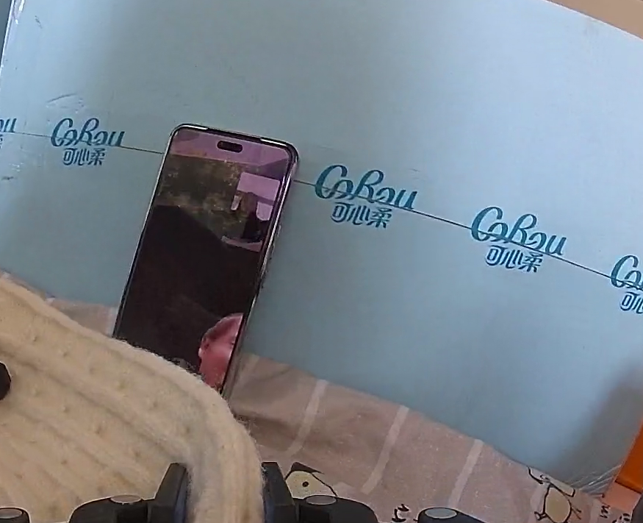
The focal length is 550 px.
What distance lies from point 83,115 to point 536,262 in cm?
28.1

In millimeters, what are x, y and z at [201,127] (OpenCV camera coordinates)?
(-64, -76, 296)

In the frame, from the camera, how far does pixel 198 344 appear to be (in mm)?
282

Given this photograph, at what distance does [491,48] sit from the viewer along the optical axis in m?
0.27

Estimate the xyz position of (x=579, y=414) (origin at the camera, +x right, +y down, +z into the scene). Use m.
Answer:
(0.158, 0.084, 0.296)

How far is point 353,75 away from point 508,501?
0.766ft

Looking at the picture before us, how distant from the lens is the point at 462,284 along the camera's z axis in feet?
0.97

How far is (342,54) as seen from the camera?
28.7 centimetres

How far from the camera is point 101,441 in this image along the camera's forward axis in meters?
0.14

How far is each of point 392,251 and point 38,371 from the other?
19.3 cm

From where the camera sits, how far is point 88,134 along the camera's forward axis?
1.037 feet

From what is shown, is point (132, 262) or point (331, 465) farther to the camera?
point (132, 262)

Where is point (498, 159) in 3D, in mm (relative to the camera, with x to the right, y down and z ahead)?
(96, -56, 283)

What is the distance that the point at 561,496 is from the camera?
27.2 cm

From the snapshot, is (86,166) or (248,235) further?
(86,166)

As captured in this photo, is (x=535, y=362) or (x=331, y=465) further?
(x=535, y=362)

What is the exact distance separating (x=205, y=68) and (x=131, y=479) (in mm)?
237

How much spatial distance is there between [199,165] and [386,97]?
107 millimetres

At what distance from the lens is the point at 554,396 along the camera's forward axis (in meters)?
0.30

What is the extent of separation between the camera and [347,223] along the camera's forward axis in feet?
0.98

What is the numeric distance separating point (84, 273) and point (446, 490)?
25.4cm
